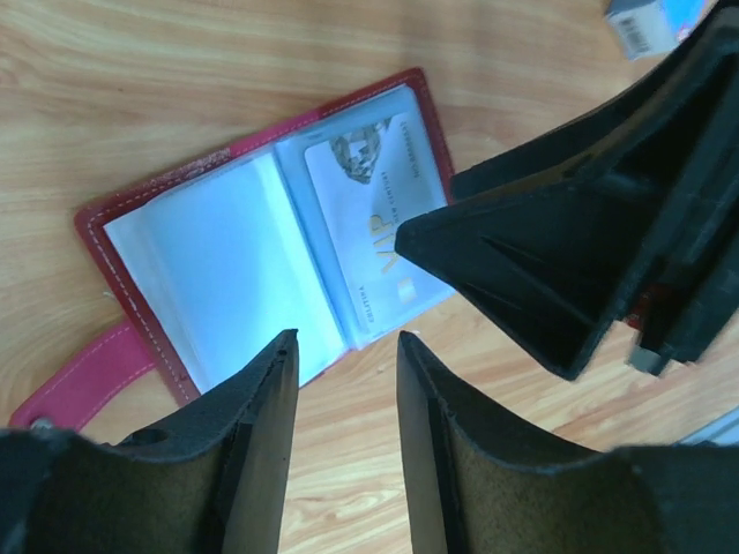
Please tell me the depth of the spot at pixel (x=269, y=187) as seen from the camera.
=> The camera is 0.190 metres from the spot at pixel (x=269, y=187).
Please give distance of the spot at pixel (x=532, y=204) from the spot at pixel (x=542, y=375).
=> It's about 0.205 metres.
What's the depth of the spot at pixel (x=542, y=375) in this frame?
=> The spot at pixel (x=542, y=375) sits about 0.324 metres away.
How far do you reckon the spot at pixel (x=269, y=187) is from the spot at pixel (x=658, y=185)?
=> roughly 0.128 metres
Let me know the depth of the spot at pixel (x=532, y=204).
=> Its depth is about 0.148 metres.
